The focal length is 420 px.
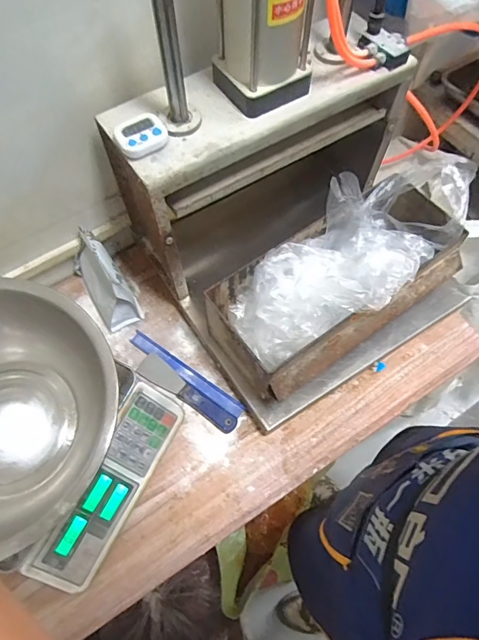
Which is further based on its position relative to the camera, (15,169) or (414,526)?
(15,169)

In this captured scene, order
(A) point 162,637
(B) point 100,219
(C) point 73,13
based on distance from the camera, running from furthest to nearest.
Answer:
(A) point 162,637 → (B) point 100,219 → (C) point 73,13

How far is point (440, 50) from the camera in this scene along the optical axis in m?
1.091

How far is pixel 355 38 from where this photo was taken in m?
0.723

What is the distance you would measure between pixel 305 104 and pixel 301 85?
0.086 ft

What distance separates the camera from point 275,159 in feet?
2.331

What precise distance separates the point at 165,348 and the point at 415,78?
982 mm

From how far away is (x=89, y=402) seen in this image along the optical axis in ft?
2.143

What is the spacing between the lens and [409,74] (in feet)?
2.308

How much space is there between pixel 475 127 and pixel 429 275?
21.75 inches

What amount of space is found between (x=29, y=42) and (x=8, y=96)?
83 mm

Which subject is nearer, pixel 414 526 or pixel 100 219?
pixel 414 526

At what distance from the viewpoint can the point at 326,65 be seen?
692 millimetres

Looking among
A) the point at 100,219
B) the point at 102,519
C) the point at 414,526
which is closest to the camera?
the point at 414,526

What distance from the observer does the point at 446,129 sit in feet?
3.641

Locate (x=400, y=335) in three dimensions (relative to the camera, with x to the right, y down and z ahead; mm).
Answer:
(304, 30, 804)

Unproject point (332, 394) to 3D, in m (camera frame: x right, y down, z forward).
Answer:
(0.173, 0.140, 0.785)

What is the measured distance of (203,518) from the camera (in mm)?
686

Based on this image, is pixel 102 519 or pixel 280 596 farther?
pixel 280 596

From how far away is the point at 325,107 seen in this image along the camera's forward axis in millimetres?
656

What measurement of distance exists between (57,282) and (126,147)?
426mm

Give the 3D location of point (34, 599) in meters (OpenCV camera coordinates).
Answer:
(-0.317, 0.432, 0.622)
